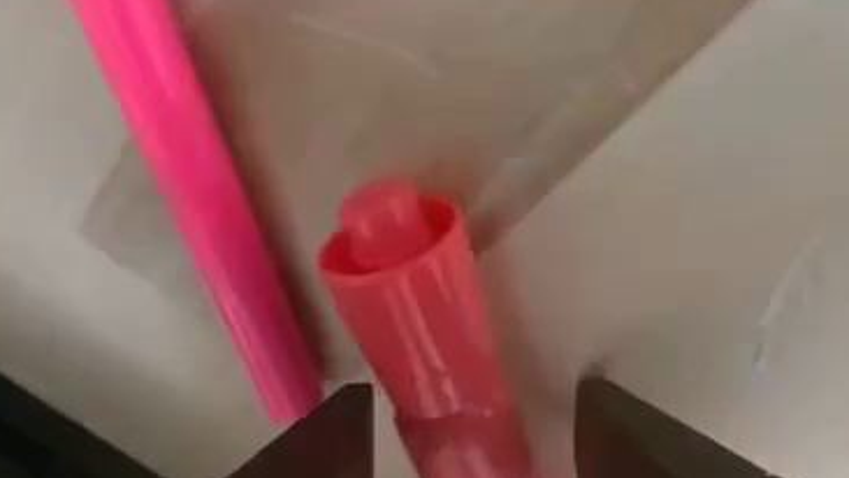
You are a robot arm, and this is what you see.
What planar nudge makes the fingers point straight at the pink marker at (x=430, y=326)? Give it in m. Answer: 0.008 meters left, 0.019 meters up
